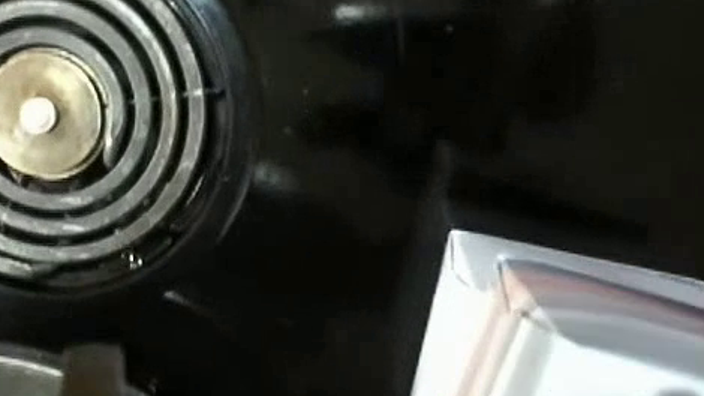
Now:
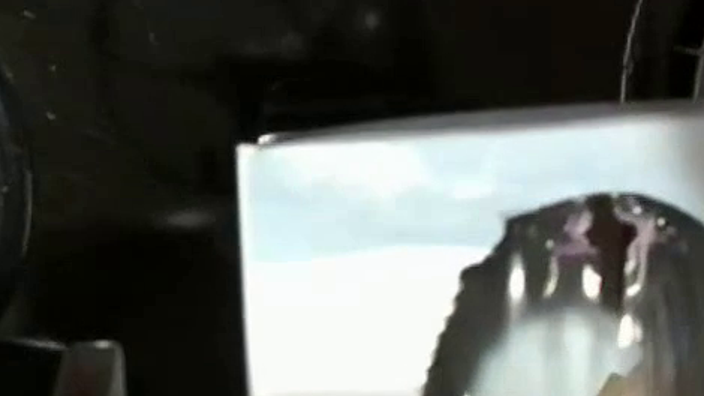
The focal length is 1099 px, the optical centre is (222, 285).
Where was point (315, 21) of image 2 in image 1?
[546, 131]
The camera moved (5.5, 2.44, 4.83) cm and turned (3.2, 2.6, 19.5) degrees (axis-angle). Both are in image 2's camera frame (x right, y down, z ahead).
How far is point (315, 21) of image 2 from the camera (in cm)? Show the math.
In image 1: (546, 131)
Lens distortion: small
Without the rotation = (546, 131) rotated by (-3.2, -2.6, -19.5) degrees = (433, 105)
Disparity in x = 433 - 315 = 118 px
Pixels from centre = 433 - 222 = 211 px
Depth = (focal length · move right - pixels from centre · move ahead) / disparity = (1099 · 5.5 - 211 · 4.83) / 118 = (6044.5 - 1019.13) / 118 = 5025.37 / 118 = 42.6 cm
